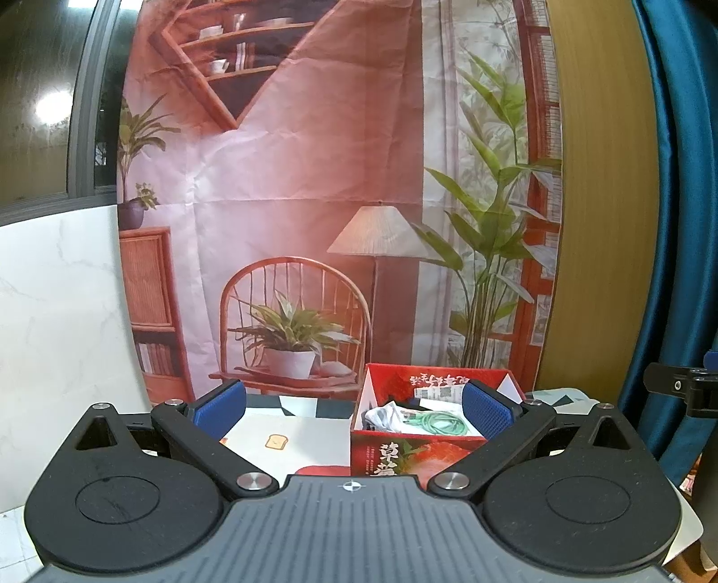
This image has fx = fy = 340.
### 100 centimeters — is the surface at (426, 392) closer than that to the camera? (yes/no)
Yes

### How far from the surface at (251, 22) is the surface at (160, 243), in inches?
26 inches

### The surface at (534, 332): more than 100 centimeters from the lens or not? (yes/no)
No

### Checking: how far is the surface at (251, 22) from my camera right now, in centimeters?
62 centimeters

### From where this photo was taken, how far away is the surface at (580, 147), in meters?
0.66 meters

